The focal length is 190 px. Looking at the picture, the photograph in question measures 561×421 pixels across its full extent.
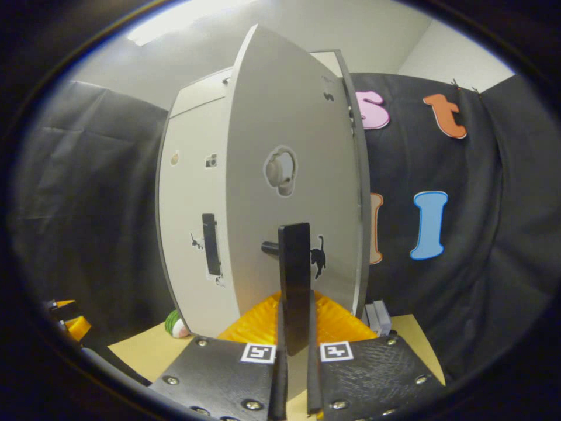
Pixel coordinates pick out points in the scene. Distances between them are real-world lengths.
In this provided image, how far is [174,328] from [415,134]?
121.5cm

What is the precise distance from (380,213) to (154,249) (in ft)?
3.891

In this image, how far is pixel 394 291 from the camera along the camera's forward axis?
63.0 cm

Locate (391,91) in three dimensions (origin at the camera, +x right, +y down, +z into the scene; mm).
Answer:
(456, -592, 542)

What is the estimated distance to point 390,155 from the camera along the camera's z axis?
58.5 centimetres

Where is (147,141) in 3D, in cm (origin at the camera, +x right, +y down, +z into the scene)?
(-87.6, -50.9, 91.1)

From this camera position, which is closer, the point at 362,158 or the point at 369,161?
the point at 362,158

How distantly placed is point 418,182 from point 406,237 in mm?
246

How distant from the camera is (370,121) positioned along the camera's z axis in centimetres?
59.6

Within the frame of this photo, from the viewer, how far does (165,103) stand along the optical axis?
997 millimetres

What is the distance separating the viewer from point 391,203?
1.987ft

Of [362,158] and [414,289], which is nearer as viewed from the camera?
[362,158]

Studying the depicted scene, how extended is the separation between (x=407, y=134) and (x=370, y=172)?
0.242 meters

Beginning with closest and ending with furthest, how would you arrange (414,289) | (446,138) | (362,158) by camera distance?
(362,158)
(446,138)
(414,289)

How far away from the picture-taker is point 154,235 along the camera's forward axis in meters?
0.932

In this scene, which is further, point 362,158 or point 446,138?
point 446,138

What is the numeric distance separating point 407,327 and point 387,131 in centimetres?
96.5

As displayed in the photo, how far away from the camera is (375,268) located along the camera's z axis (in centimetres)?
65.4

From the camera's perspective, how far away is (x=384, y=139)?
585mm

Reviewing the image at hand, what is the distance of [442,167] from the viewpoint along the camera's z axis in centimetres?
50.3

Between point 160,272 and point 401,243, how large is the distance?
49.96 inches

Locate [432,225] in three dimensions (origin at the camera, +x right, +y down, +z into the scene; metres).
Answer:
(0.585, 0.064, 0.545)

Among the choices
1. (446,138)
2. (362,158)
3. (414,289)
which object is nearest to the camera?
(362,158)
